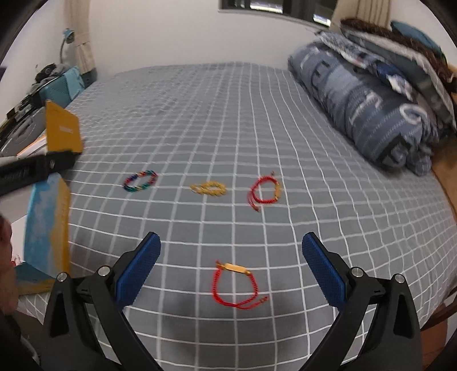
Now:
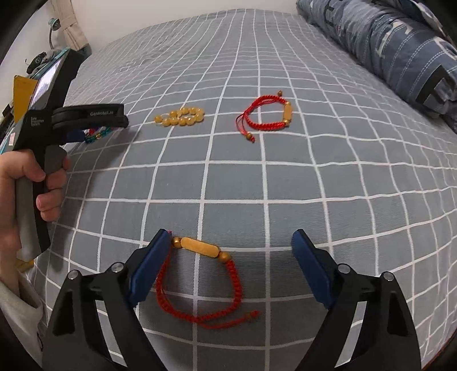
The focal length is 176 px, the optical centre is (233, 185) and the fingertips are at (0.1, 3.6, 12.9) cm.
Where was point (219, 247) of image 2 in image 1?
[245, 267]
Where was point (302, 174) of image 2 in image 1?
[285, 230]
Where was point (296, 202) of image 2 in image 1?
[282, 245]
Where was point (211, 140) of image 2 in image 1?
[233, 208]
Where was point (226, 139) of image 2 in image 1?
[243, 208]
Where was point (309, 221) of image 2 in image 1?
[288, 254]
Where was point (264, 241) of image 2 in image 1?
[266, 264]
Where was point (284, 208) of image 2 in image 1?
[276, 248]
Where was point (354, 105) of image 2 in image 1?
[321, 179]
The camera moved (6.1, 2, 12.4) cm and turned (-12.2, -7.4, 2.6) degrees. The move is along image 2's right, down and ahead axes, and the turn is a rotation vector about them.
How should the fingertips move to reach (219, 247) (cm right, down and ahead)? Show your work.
Same point in image 1: (245, 267)
Lens distortion: small
With the camera's turn undone = (245, 267) rotated by (12.2, 7.4, -2.6) degrees = (269, 225)
Parallax in x = 269 - 219 = 50 px
Pixels from centre = 269 - 233 = 36 px
Depth = (focal length * move right - pixels from centre * move ahead) / parallax = (176 * 6.1 - 36 * 12.4) / 50 = (1073.6 - 446.4) / 50 = 627.2 / 50 = 12.5 cm
Right of the camera: about -1.0 cm
Down from the camera: about 4.6 cm
Offset = (right, down, depth) - fingertips = (-1.0, 4.6, 12.5) - (0.1, 3.6, 12.9) = (-1.1, 1.0, -0.4) cm
Would the fingertips close on that exact spot? yes
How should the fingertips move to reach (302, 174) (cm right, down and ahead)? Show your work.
Same point in image 1: (285, 230)
Lens distortion: too large to triangulate
Depth by eye: about 14.5 cm
Right of the camera: about 6.0 cm
Down from the camera: about -1.0 cm
Offset = (right, down, depth) - fingertips = (6.0, -1.0, 14.5) - (0.1, 3.6, 12.9) = (5.9, -4.6, 1.6) cm
Would the fingertips close on that exact spot? no
